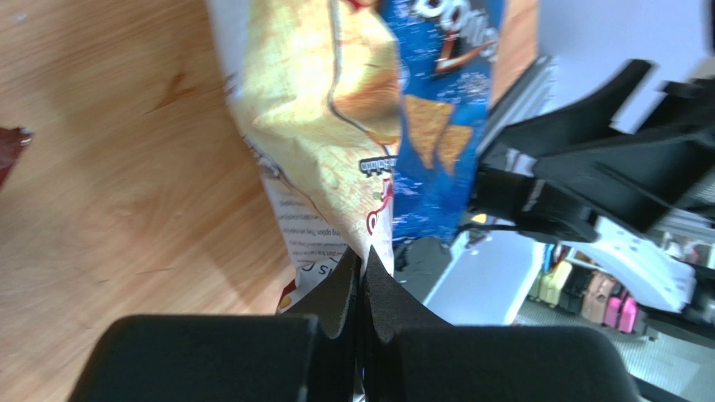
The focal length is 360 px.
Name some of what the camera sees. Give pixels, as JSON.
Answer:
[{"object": "white-and-red bag", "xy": [327, 101]}]

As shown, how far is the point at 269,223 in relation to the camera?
0.830ft

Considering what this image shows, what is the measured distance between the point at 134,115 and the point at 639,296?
0.558 meters

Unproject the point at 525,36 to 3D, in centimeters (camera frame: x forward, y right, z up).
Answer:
(50.8, 23.1, 23.8)

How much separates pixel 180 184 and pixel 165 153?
0.063 feet

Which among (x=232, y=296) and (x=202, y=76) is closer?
(x=202, y=76)

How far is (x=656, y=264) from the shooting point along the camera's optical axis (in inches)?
16.56

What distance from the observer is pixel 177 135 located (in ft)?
0.627

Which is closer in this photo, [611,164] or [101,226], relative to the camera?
[101,226]

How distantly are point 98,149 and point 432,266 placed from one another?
37.2 centimetres

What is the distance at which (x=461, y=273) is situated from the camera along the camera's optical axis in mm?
541

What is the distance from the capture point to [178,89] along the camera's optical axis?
0.607 feet

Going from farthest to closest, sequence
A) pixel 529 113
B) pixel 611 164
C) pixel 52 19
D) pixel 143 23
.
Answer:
pixel 529 113, pixel 611 164, pixel 143 23, pixel 52 19

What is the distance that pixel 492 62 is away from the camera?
343mm

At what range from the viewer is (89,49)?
0.154 metres

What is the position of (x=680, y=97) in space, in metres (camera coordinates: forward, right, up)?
(0.246, 0.218, 0.073)

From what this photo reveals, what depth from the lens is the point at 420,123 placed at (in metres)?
0.315

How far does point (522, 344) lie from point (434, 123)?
0.309m
